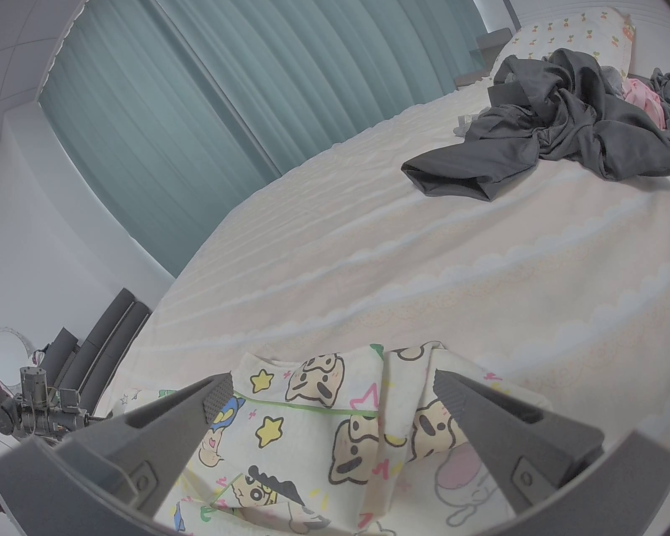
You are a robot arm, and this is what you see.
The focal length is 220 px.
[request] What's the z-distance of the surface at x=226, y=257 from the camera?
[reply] 551mm.
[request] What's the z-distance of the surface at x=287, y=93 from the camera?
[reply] 1052mm.
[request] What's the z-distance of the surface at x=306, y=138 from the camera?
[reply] 1231mm.
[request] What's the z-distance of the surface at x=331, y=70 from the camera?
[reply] 969mm.
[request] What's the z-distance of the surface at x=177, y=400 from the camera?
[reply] 56mm.
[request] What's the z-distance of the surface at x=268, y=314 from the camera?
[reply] 262mm.
